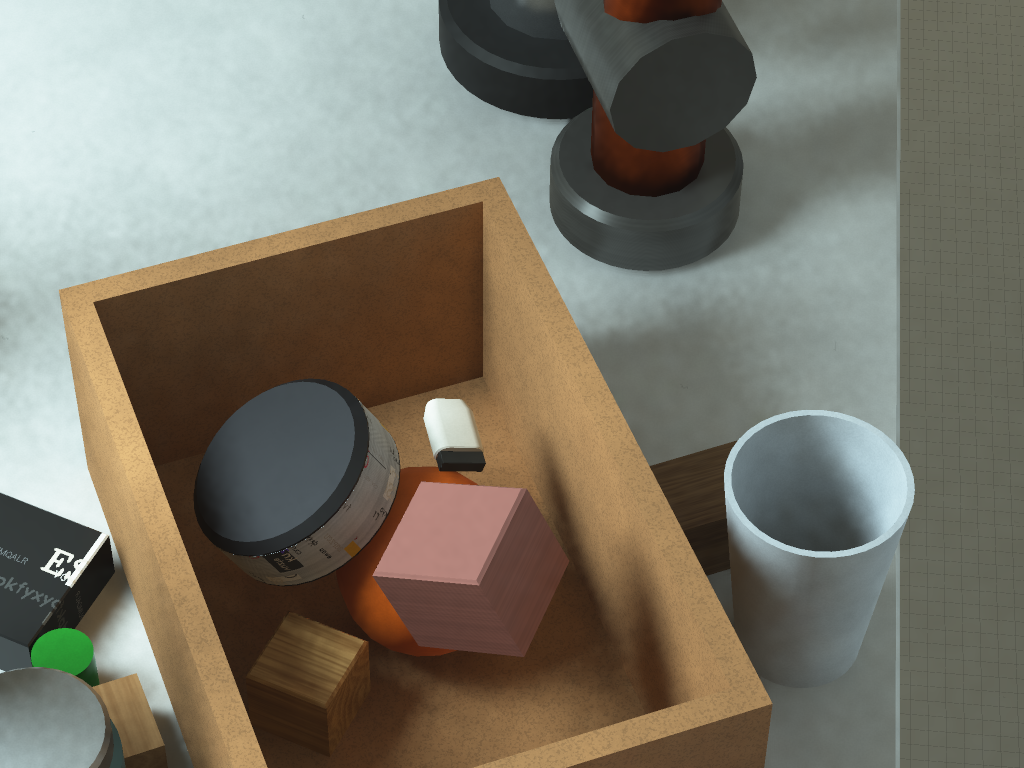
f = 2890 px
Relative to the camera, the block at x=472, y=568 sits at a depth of 1.1 meters.
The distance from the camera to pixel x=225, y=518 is 1.2 meters.
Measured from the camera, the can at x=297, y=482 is 1.2 meters away.
